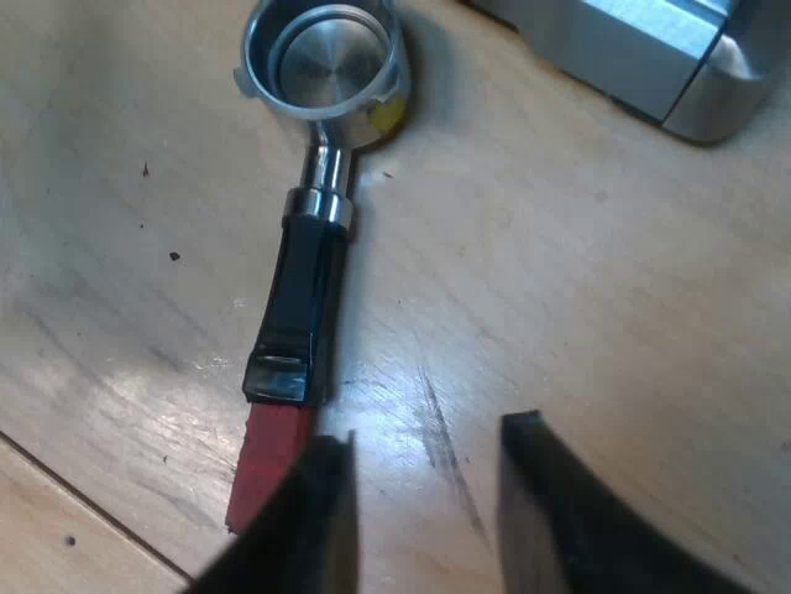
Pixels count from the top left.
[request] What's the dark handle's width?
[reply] 1.1 inches
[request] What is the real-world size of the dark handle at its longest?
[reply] 2.7 inches
